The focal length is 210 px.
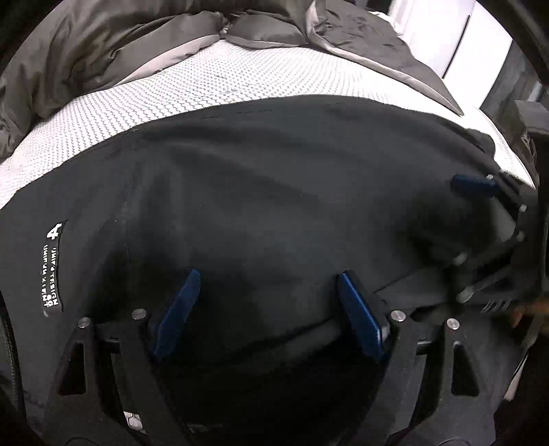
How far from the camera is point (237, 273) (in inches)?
4.53

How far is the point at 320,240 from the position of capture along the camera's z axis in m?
0.13

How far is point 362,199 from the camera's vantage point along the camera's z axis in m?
0.14

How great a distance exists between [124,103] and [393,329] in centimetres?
37.9

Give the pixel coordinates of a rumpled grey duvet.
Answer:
(103, 44)

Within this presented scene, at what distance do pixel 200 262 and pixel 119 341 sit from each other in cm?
6.8

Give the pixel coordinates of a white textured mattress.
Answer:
(212,89)

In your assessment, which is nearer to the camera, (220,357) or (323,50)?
(220,357)

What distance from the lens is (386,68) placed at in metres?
0.37

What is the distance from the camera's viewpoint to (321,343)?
99 mm

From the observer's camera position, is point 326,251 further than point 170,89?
No

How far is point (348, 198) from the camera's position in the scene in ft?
0.45

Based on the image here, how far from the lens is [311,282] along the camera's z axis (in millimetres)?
115

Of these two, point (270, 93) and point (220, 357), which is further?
point (270, 93)

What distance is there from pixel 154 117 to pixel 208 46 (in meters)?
0.32

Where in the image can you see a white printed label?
[53,267]

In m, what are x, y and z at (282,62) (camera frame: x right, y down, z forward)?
(0.024, -0.291, 0.311)

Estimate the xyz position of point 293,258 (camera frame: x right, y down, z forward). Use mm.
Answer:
(14, 22, 119)

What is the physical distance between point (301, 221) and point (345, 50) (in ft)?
1.73

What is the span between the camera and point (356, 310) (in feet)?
0.28
